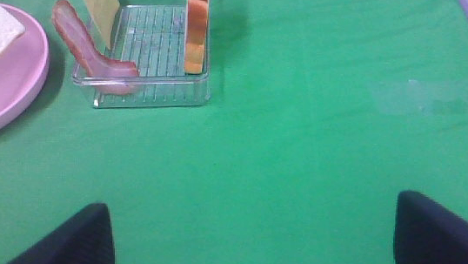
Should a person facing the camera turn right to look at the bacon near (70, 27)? yes
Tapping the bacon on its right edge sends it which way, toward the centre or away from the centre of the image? away from the centre
